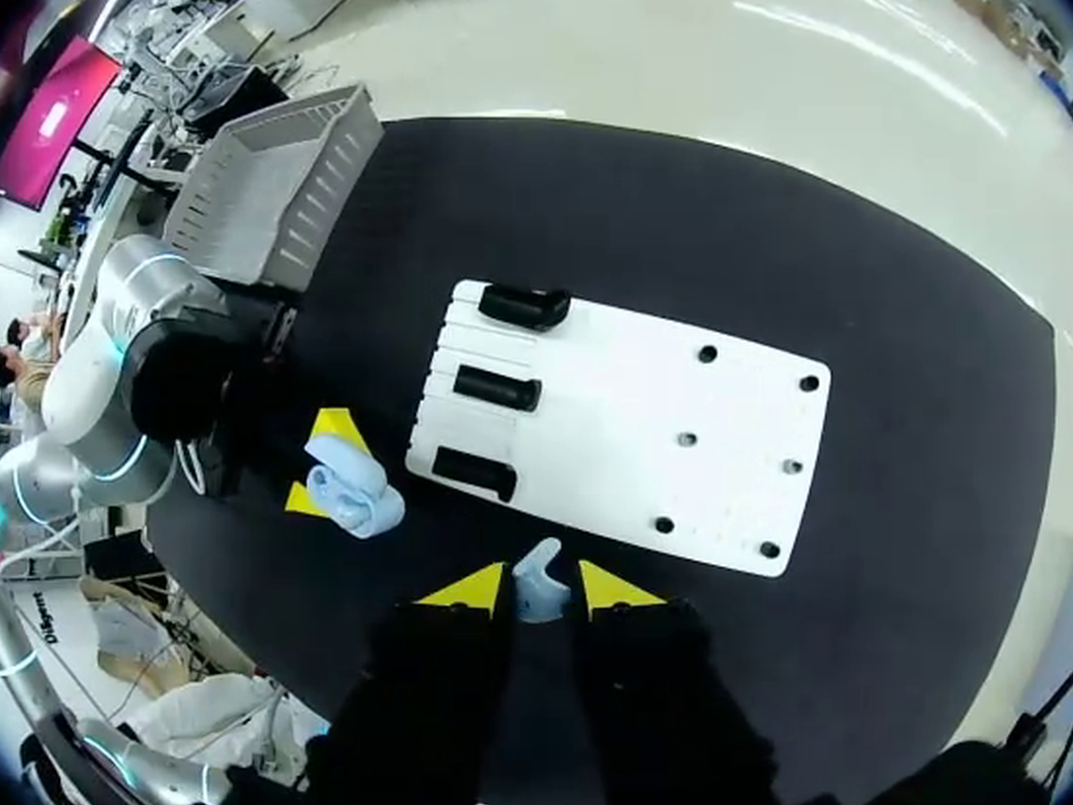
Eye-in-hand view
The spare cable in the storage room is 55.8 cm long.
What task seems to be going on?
Robot grippers seem to be handling small light blue objects over a dark table.
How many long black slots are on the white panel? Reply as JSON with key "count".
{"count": 3}
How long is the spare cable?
55.8 cm
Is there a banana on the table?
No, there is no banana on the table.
At what distance from the camera does the board at (x=628, y=444) appear? No need to be exact. Answer in a sentence.
The depth of the board at (x=628, y=444) is 28 cm.
